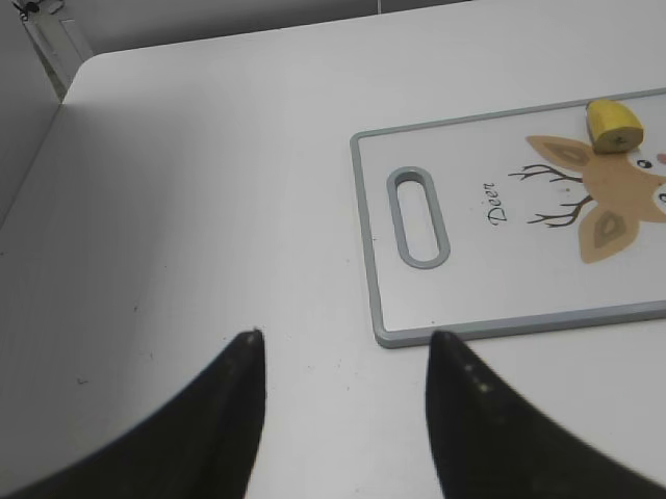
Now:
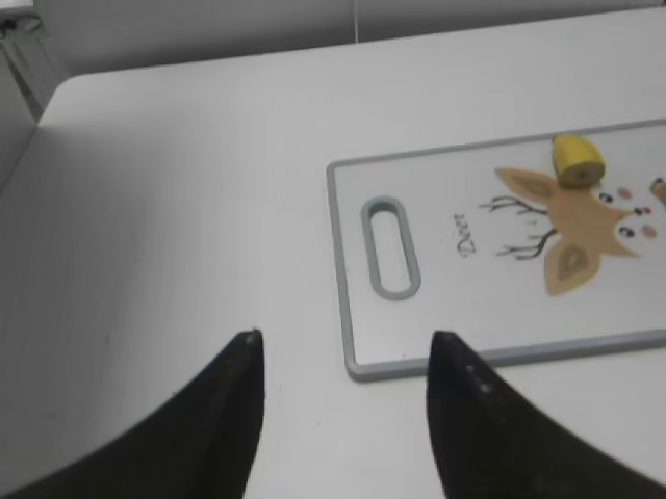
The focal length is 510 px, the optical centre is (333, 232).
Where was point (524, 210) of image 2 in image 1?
[558, 178]
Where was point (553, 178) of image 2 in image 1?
[587, 144]
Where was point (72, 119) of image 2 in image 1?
[95, 96]
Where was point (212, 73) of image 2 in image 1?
[233, 48]
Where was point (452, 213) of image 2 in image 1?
[481, 182]
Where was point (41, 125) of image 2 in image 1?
[64, 104]
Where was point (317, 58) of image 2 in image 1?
[339, 31]
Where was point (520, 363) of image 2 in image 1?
[556, 329]
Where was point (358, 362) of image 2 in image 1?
[386, 328]
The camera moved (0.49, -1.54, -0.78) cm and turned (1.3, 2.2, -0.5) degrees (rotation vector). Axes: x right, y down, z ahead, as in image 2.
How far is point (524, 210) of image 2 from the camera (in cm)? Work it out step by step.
Same point in image 1: (558, 178)
Lens distortion: small
Without the rotation = (558, 178) rotated by (-1.3, -2.2, 0.5) degrees = (535, 192)
Parallax in y = 192 - 210 = -18 px
Pixels from centre = 192 - 232 = -40 px
Depth = (focal length * move down - pixels from centre * move ahead) / parallax = (510 * (-1.54) - (-40) * (-0.78)) / (-18) = (-785.4 - 31.2) / (-18) = -816.6 / (-18) = 45.4 cm
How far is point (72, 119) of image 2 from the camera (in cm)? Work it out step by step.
Same point in image 1: (95, 96)
Lens distortion: small
Without the rotation = (95, 96) rotated by (-1.3, -2.2, 0.5) degrees = (73, 104)
Parallax in y = 104 - 119 = -15 px
Pixels from centre = 104 - 232 = -128 px
Depth = (focal length * move down - pixels from centre * move ahead) / parallax = (510 * (-1.54) - (-128) * (-0.78)) / (-15) = (-785.4 - 99.84) / (-15) = -885.24 / (-15) = 59.0 cm
